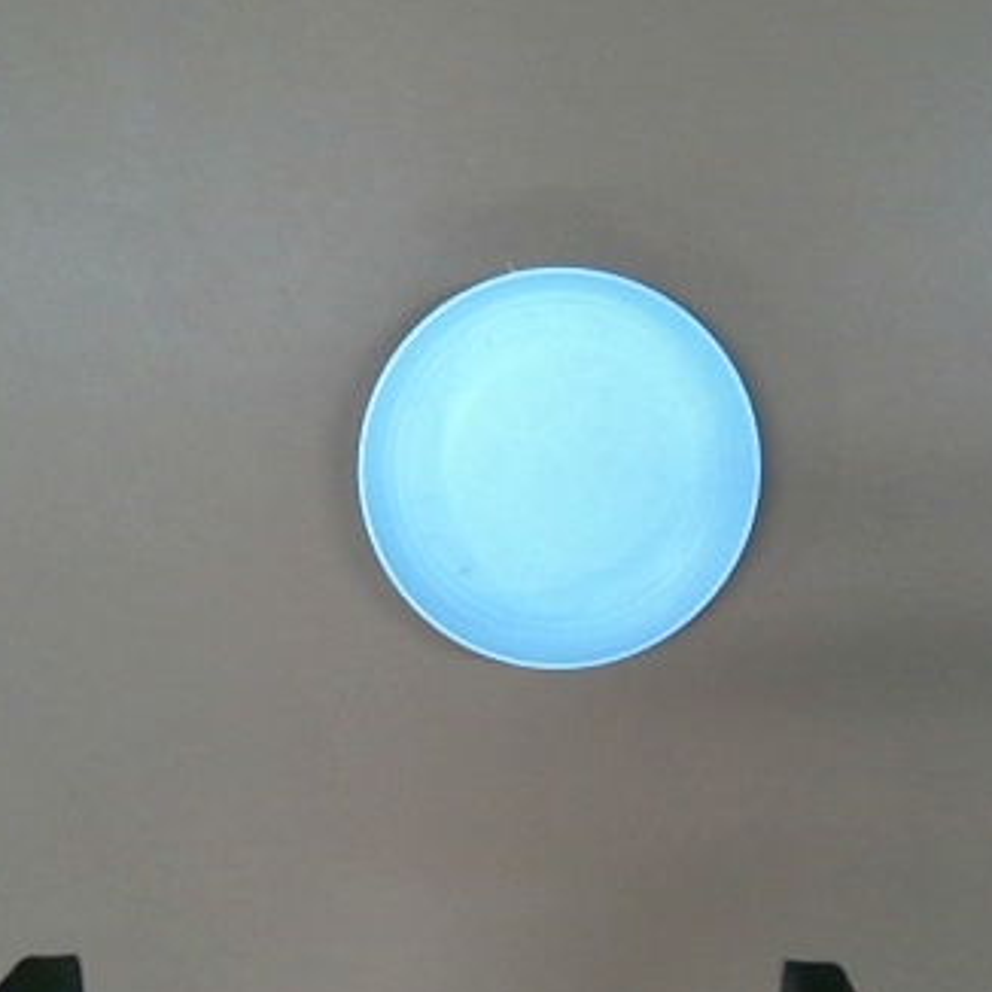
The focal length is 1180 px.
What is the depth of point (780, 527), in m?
0.613
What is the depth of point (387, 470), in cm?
59.4
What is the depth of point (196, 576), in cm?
62.5
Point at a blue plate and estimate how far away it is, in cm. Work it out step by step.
Location: (561, 470)
Edges: (357, 470), (762, 470)
Span in pixels = 762 - 357 = 405 px
True span ≈ 20.0 cm
Distance from the camera = focal length · true span / span in pixels = 1180 · 20.0 / 405 = 58.3 cm
